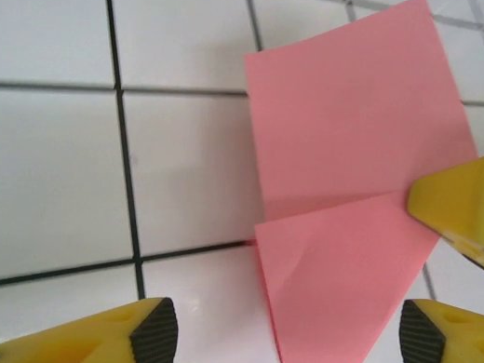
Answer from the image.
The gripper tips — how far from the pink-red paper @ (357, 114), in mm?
108 millimeters

